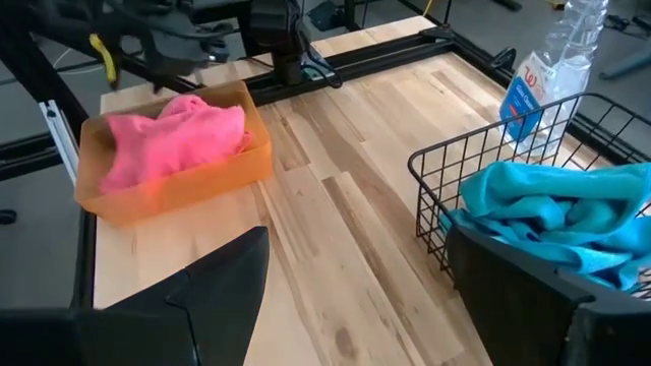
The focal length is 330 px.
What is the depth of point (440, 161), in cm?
51.6
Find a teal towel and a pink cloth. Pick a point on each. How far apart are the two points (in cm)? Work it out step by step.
Teal towel: pixel (556, 211), depth ≈ 33.2 cm
Pink cloth: pixel (195, 135), depth ≈ 46.9 cm
Gap in the image plane ≈ 43.4 cm
Depth gap = 46.9 − 33.2 = 13.7 cm
Distance = √(gap in the image plane² + depth gap²) = √(43.4² + 13.7²) = 45.5 cm
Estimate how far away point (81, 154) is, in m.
0.462
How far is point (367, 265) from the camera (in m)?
0.409
